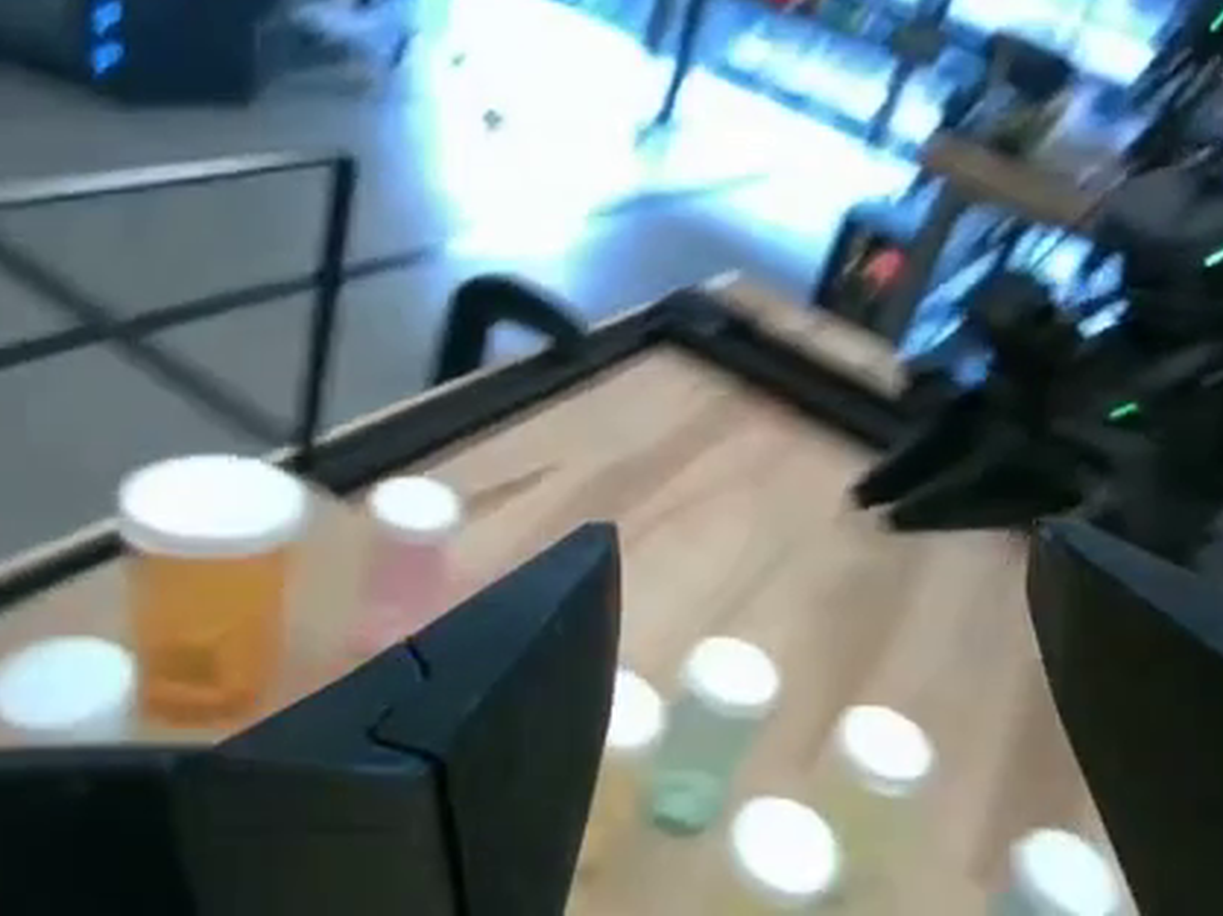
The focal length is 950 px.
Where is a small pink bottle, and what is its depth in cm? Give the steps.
Location: (414, 501)
Opposite edges: (370, 563), (445, 570)
Size in pixels = √((445 − 370)² + (570 − 563)²) = 75 px
Real size ≈ 2.4 cm
Distance = focal length × real size / size in pixels = 950 × 2.4 / 75 = 30.4 cm
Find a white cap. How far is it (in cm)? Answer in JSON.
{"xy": [206, 504], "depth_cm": 26.0}
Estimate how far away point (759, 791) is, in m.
0.379
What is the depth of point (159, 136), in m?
2.705
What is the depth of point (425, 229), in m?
2.719
